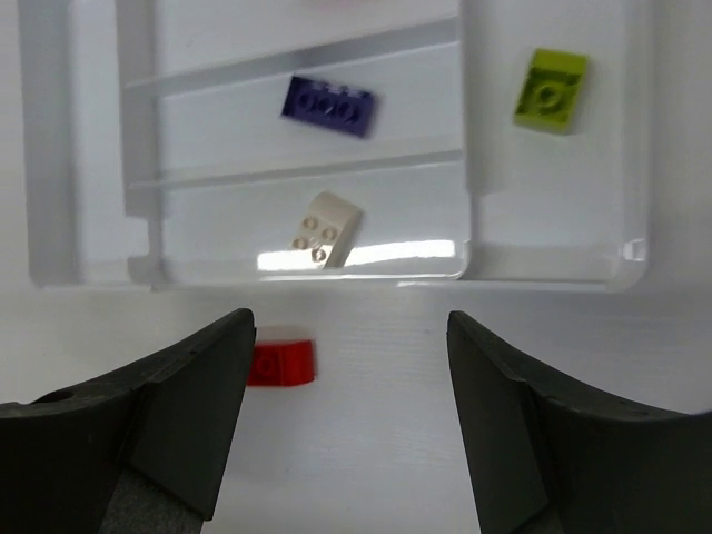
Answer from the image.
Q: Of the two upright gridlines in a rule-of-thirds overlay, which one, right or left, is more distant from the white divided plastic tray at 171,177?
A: Right
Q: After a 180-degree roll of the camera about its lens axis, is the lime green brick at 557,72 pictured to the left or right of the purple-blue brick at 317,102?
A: Left
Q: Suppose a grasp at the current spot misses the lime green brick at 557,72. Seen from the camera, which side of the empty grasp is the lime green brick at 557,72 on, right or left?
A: Right
